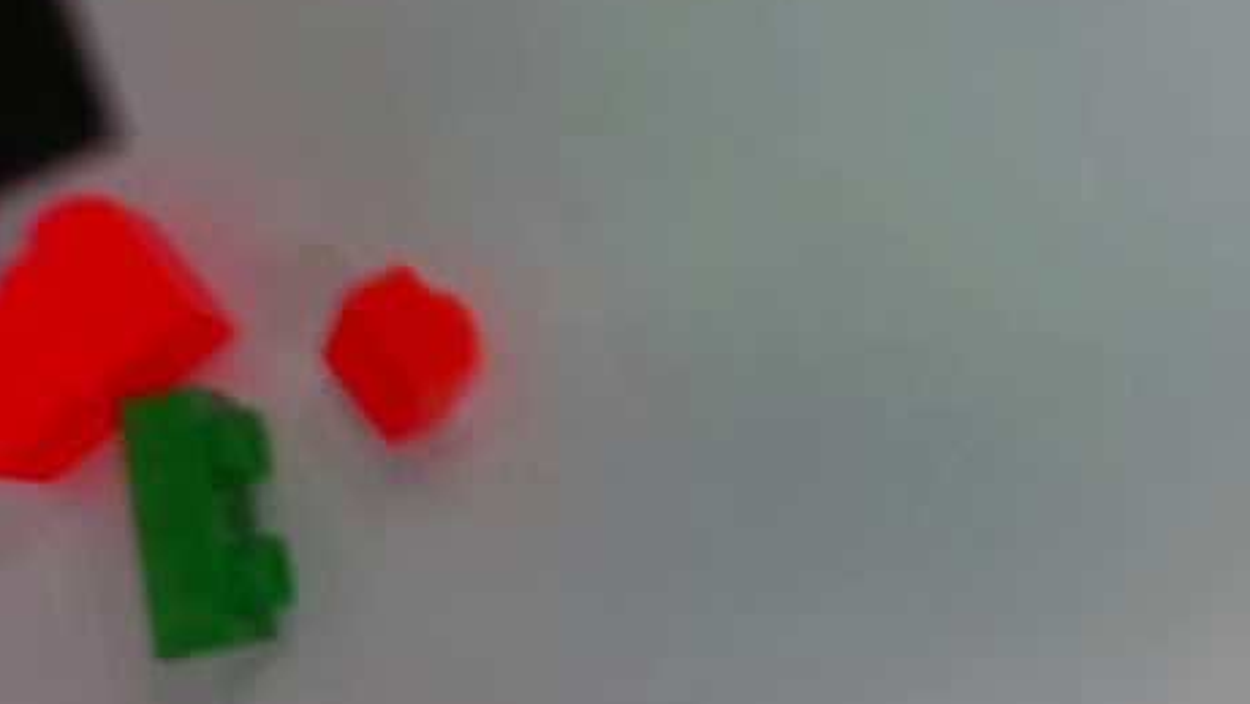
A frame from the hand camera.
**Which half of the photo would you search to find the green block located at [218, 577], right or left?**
left

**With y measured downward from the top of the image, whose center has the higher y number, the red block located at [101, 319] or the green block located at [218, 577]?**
the green block

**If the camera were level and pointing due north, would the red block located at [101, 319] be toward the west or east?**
west

